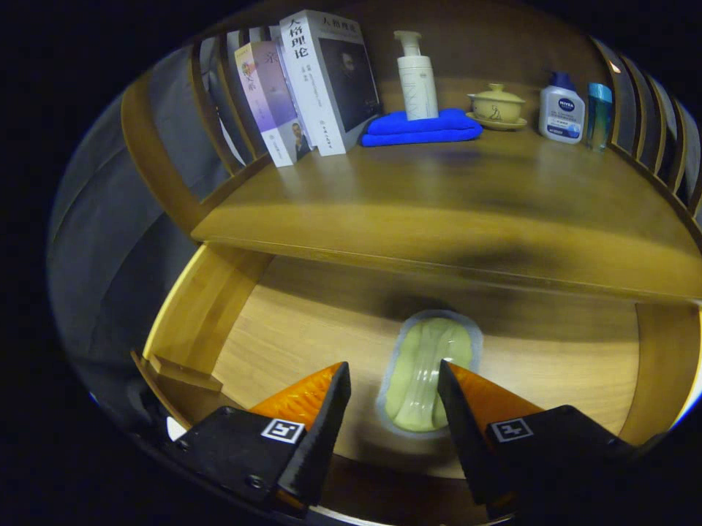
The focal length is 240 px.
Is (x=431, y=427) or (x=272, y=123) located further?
(x=272, y=123)

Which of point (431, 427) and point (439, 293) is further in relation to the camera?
point (439, 293)

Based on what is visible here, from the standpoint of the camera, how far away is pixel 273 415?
7.9cm

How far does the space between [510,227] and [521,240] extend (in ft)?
0.04

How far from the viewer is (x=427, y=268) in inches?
4.65

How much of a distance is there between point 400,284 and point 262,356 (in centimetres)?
18.4

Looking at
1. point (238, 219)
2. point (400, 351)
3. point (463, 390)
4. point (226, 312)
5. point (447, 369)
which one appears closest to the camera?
point (463, 390)

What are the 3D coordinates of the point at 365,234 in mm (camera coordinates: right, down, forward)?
(8, -20, 144)

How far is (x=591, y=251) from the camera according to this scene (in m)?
0.08

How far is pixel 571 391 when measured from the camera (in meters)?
0.11

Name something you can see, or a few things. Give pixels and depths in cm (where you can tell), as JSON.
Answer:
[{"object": "saucer", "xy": [498, 124], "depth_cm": 20.8}, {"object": "wooden drawer", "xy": [217, 307], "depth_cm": 25.6}, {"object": "teal bottle", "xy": [599, 113]}, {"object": "folded blue cloth", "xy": [422, 128], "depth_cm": 21.3}, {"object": "countertop stand books", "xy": [312, 84]}, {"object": "clear sealed packet", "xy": [429, 365]}]

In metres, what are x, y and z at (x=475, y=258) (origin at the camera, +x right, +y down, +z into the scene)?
(0.062, -0.003, 0.109)

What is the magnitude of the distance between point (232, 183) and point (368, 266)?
250 millimetres

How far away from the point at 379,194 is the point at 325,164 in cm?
10.7

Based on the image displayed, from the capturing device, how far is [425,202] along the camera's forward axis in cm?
15.0

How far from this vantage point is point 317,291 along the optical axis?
27.7 centimetres

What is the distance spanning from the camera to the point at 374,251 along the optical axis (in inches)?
5.21

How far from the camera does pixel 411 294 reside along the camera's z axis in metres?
0.24
